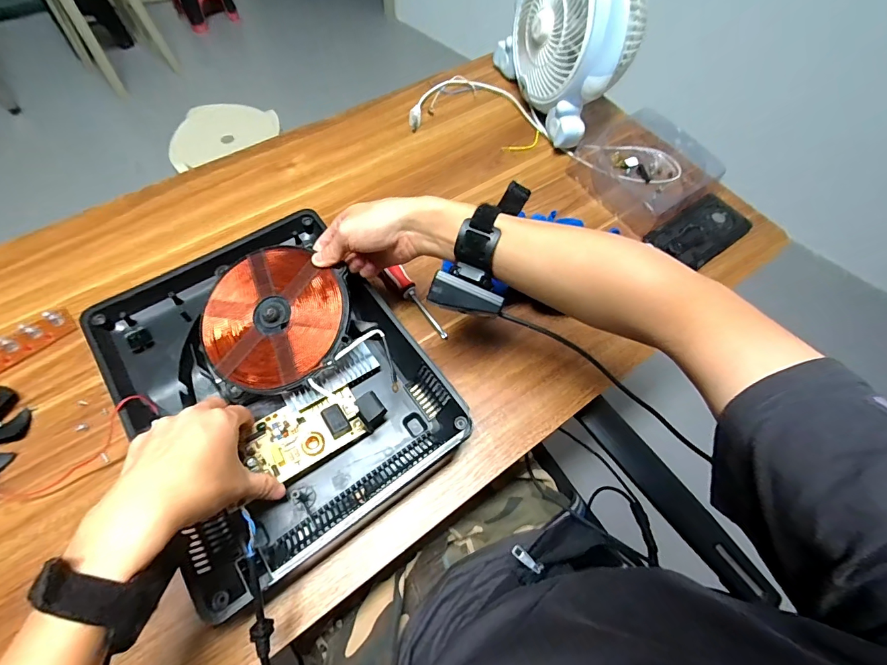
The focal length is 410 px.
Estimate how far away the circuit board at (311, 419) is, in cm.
41.3
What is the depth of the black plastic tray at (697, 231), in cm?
59.3
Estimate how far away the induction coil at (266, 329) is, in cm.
42.6
